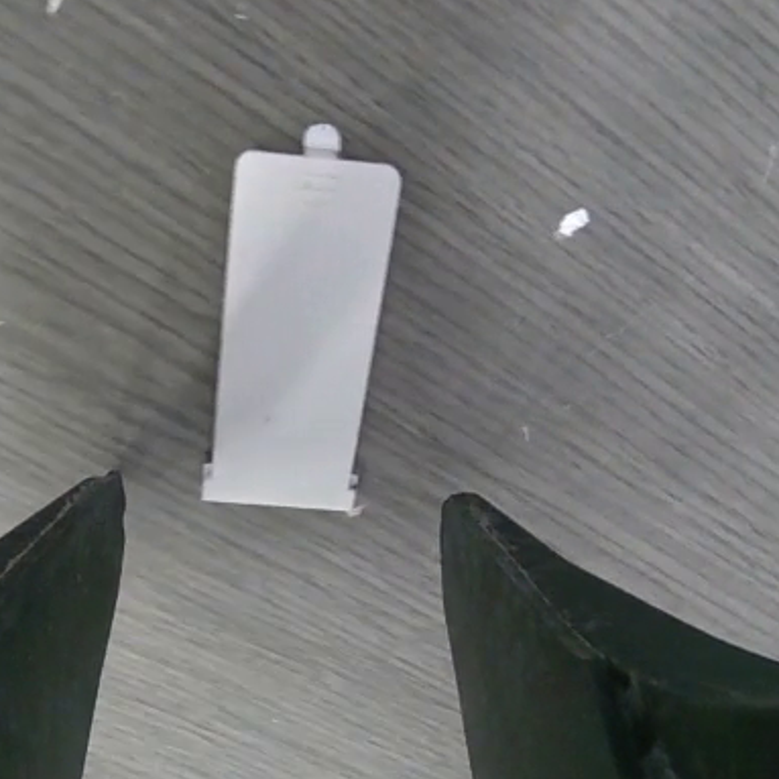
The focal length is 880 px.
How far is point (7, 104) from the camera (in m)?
0.12
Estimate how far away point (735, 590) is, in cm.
17.1
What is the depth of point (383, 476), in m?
0.16
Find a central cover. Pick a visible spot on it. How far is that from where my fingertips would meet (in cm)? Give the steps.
Where the fingertips would meet: at (277, 507), depth ≈ 14.9 cm
Central cover: at (304, 322), depth ≈ 13.8 cm
Ahead = object depth - fingertip depth = 13.8 - 14.9 = -1.1 cm
Right of the fingertips ≈ 0.4 cm
Down from the fingertips ≈ -3.0 cm
Total distance = √(ahead² + right² + down²) = √((-1.1)² + 0.4² + (-3.0)²) = 3.2 cm
